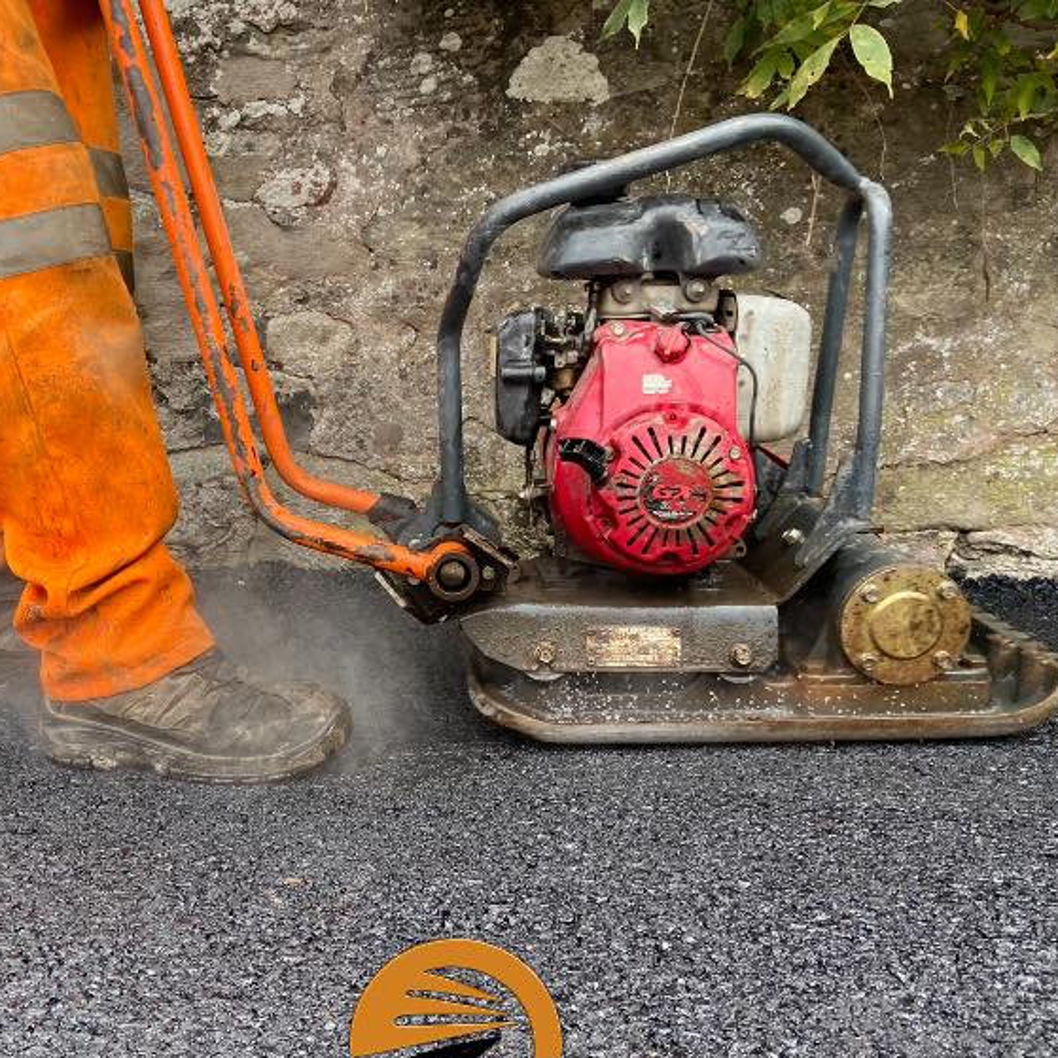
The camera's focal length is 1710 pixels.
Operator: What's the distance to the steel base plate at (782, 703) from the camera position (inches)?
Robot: 65.9
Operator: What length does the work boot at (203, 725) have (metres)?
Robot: 0.300
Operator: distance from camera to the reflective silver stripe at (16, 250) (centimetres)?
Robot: 153.3
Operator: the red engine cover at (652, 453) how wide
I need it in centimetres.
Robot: 19.1
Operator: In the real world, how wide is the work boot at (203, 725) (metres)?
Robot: 0.119
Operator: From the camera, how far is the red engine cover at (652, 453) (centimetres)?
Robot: 159.7
